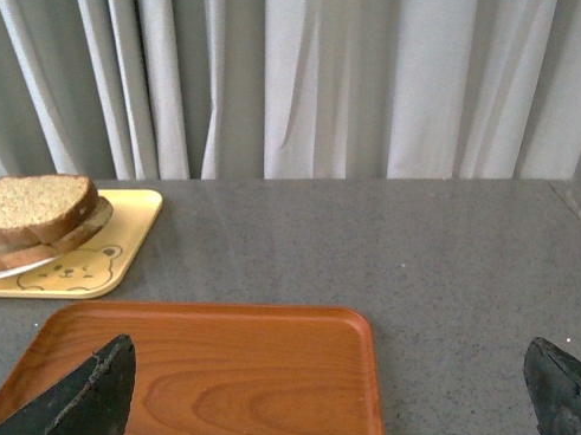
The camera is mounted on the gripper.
which nearer the spot at pixel [579, 40] vs the spot at pixel [538, 391]:
The spot at pixel [538, 391]
nearer the camera, the spot at pixel [32, 11] or the spot at pixel [223, 332]:
The spot at pixel [223, 332]
the spot at pixel [327, 395] depth value:
373 mm
